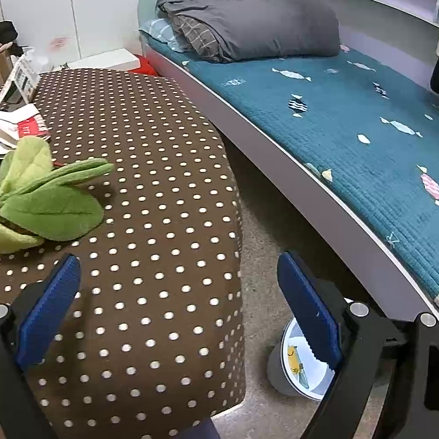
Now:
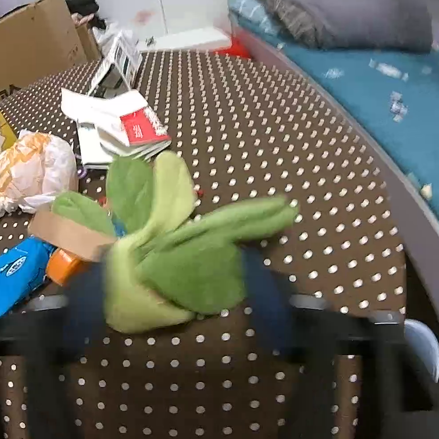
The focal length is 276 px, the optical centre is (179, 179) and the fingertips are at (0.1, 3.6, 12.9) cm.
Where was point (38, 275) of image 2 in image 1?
out of view
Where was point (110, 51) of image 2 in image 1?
[12, 72]
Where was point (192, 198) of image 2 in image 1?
[49, 163]
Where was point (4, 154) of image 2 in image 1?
out of view
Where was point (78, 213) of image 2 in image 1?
out of view
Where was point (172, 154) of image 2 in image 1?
[38, 136]
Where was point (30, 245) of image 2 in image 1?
out of view
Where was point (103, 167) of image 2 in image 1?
[0, 157]
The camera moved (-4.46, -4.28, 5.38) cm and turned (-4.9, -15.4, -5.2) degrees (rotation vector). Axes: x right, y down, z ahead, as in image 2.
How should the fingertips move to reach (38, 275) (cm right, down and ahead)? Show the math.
Same point in image 1: out of view, so can't triangulate
Estimated depth ≈ 13.6 cm
Right of the camera ≈ -8.0 cm
Down from the camera ≈ 5.5 cm
Offset = (right, down, depth) - fingertips = (-8.0, 5.5, 13.6) - (0.1, 3.6, 12.9) = (-8.1, 1.9, 0.7) cm
Between the fingers? no
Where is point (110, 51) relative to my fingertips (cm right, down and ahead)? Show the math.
Same point in image 1: (12, 72)
Lens distortion: too large to triangulate
Estimated depth ≈ 25.9 cm
Right of the camera ≈ -7.2 cm
Down from the camera ≈ -13.3 cm
Offset = (right, down, depth) - fingertips = (-7.2, -13.3, 25.9) - (0.1, 3.6, 12.9) = (-7.3, -16.9, 13.0) cm
Between the fingers? no
